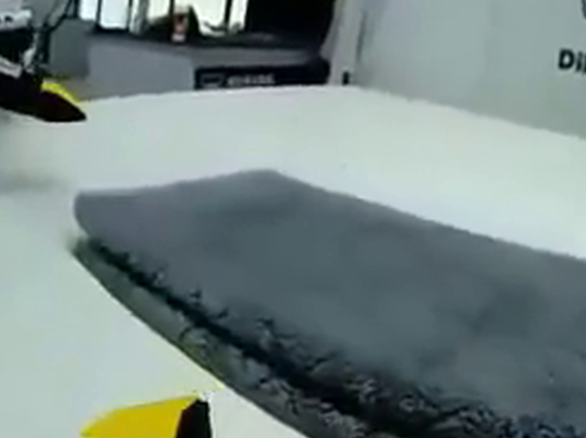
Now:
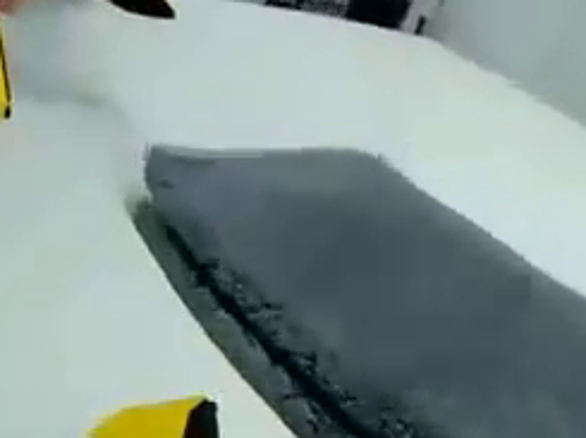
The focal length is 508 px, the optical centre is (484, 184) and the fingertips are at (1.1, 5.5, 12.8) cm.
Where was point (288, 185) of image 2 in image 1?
[204, 204]
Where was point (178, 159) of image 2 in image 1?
[101, 199]
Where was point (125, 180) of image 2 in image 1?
[63, 228]
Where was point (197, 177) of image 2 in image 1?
[121, 210]
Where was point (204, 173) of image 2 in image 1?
[127, 207]
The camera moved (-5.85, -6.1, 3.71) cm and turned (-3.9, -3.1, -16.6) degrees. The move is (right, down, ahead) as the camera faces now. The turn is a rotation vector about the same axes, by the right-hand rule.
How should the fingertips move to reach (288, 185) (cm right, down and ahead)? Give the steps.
Same point in image 1: (204, 204)
Lens distortion: too large to triangulate
Estimated depth ≈ 25.3 cm
Right of the camera ≈ -10.3 cm
Down from the camera ≈ 0.0 cm
Offset = (right, down, depth) - fingertips = (-10.3, 0.0, 25.3) - (1.1, 5.5, 12.8) = (-11.4, -5.5, 12.5) cm
Between the fingers? no
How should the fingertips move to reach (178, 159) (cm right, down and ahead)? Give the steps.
Same point in image 1: (101, 199)
Lens distortion: too large to triangulate
Estimated depth ≈ 21.2 cm
Right of the camera ≈ -14.7 cm
Down from the camera ≈ -1.2 cm
Offset = (right, down, depth) - fingertips = (-14.7, -1.2, 21.2) - (1.1, 5.5, 12.8) = (-15.8, -6.7, 8.4) cm
Between the fingers? no
